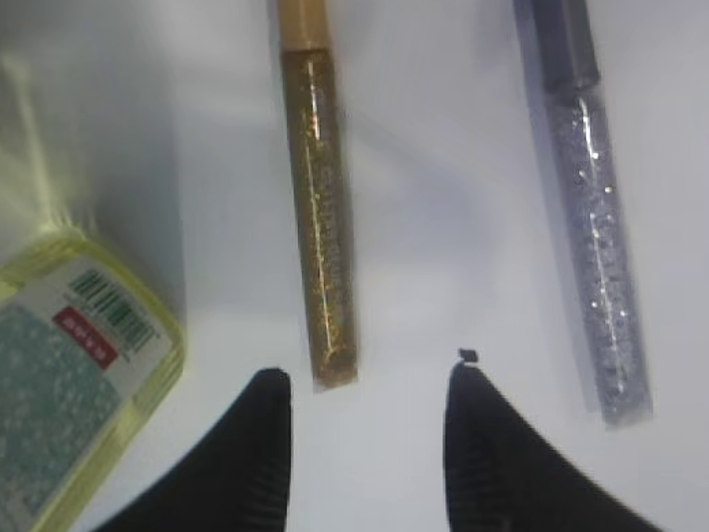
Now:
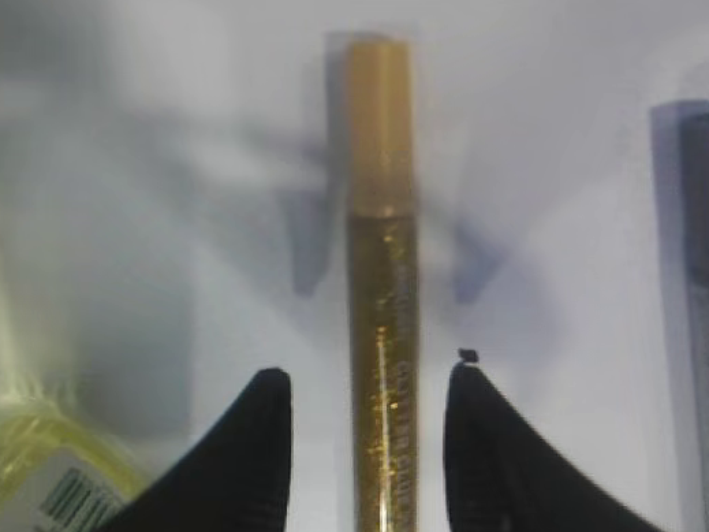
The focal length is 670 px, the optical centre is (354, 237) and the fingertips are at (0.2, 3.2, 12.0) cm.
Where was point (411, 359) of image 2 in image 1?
[335, 167]
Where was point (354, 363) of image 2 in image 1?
[293, 174]
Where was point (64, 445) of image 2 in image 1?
[87, 256]
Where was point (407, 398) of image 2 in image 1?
[332, 198]
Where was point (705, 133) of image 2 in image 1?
out of view
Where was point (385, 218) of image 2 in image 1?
[307, 50]
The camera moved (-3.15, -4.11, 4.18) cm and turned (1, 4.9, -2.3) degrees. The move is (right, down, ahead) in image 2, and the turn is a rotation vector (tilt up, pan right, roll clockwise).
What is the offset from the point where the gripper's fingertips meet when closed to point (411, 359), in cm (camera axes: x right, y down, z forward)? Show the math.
Same point in image 1: (335, 167)
Lens distortion: small
With the camera's turn undone = (335, 167) rotated by (-1, -4.9, 2.3) degrees = (280, 177)
Parallax in y = 177 − 359 = -182 px
Pixels from centre = 177 − 237 = -60 px
Depth = (focal length × move down − pixels from centre × move ahead) ÷ parallax = (670 × (-4.11) − (-60) × 4.18) ÷ (-182) = (-2753.7 − (-250.8)) ÷ (-182) = -2502.9 ÷ (-182) = 13.8 cm
Right of the camera = (x − centre x) × depth ÷ focal length = (411 − 354) × 13.8 ÷ 670 = 1.2 cm
Down from the camera = (y − centre y) × depth ÷ focal length = (359 − 237) × 13.8 ÷ 670 = 2.5 cm
From the fingertips = (right, down, depth) − fingertips = (1.2, 2.5, 13.8) − (0.2, 3.2, 12.0) = (1.0, -0.7, 1.8) cm
Between the fingers? no
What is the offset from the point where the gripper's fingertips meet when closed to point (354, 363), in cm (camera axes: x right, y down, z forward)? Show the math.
Same point in image 1: (293, 174)
Lens distortion: small
With the camera's turn undone = (293, 174) rotated by (-1, -4.9, 2.3) degrees = (237, 182)
Parallax in y = 182 − 363 = -181 px
Pixels from centre = 182 − 237 = -55 px
Depth = (focal length × move down − pixels from centre × move ahead) ÷ parallax = (670 × (-4.11) − (-55) × 4.18) ÷ (-181) = (-2753.7 − (-229.9)) ÷ (-181) = -2523.8 ÷ (-181) = 13.9 cm
Right of the camera = (x − centre x) × depth ÷ focal length = (354 − 354) × 13.9 ÷ 670 = 0.0 cm
Down from the camera = (y − centre y) × depth ÷ focal length = (363 − 237) × 13.9 ÷ 670 = 2.6 cm
From the fingertips = (right, down, depth) − fingertips = (0.0, 2.6, 13.9) − (0.2, 3.2, 12.0) = (-0.2, -0.6, 1.9) cm
Between the fingers? no
